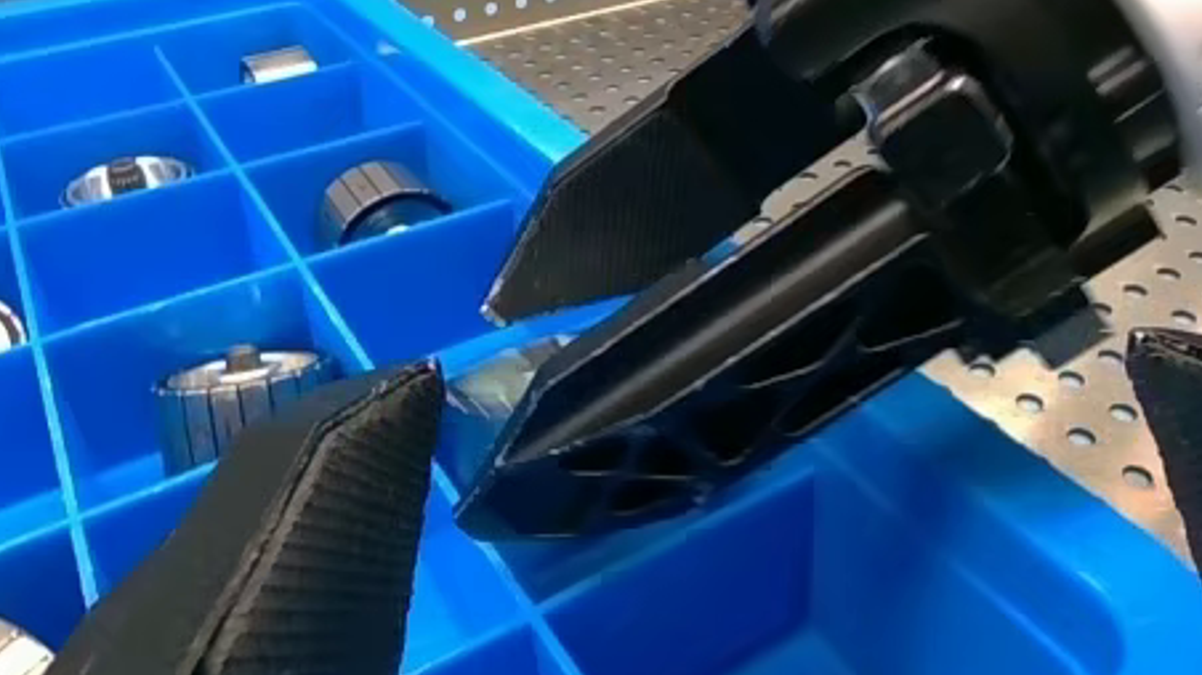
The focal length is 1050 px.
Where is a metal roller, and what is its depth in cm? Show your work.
Location: (203, 402)
Edge pixels: (160, 433), (319, 353)
Size in pixels = √((319 - 160)² + (433 - 353)²) = 178 px
Physical size ≈ 3.2 cm
Distance = focal length × physical size / size in pixels = 1050 × 3.2 / 178 = 18.9 cm
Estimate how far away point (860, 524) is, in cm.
16.5
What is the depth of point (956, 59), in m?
0.125
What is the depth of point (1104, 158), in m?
0.123
